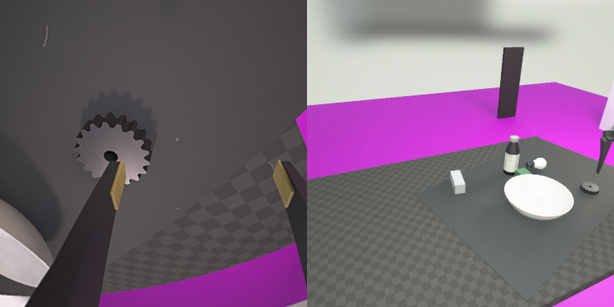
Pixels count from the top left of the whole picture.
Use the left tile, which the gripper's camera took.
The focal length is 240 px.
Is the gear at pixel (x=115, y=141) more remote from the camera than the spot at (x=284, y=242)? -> No
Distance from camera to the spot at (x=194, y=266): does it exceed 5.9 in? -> Yes
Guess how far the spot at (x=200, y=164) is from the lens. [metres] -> 0.187 m
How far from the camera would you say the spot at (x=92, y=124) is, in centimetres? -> 15.9 cm
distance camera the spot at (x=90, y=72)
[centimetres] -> 15.1 cm
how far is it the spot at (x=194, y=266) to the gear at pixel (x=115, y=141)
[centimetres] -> 22.2 cm
